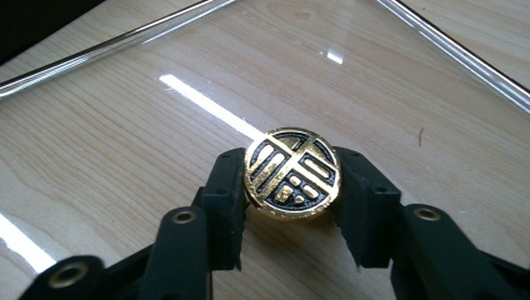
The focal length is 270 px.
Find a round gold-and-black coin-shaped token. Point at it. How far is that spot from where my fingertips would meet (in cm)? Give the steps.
Where the fingertips would meet: at (286, 165), depth ≈ 11.2 cm
Round gold-and-black coin-shaped token: at (291, 176), depth ≈ 7.9 cm
Forward = object depth − fingertip depth = 7.9 − 11.2 = -3.3 cm
Right of the fingertips ≈ -0.1 cm
Down from the fingertips ≈ 0.1 cm
Total distance = √(forward² + right² + down²) = √((-3.3)² + (-0.1)² + 0.1²) = 3.3 cm
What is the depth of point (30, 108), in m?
0.14
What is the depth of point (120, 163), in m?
0.12
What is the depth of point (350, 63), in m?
0.15
